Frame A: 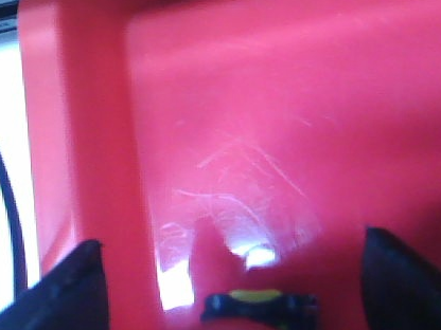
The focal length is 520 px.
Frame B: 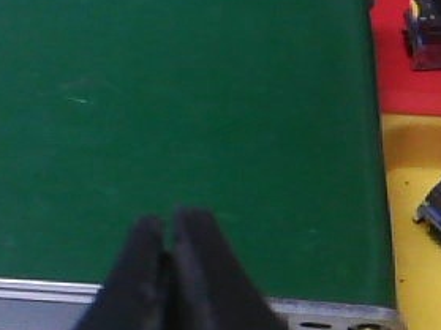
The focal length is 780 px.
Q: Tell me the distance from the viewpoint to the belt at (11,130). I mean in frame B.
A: ~322 mm
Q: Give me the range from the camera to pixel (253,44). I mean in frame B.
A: ~345 mm
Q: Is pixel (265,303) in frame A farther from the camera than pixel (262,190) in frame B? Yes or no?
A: No
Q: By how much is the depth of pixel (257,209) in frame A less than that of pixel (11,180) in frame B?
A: 143 mm
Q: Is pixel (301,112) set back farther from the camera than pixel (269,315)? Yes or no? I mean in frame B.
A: Yes
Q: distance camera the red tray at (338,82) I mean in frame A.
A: ~170 mm
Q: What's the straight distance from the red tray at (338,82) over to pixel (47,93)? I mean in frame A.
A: ~92 mm
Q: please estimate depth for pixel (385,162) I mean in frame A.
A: ~165 mm
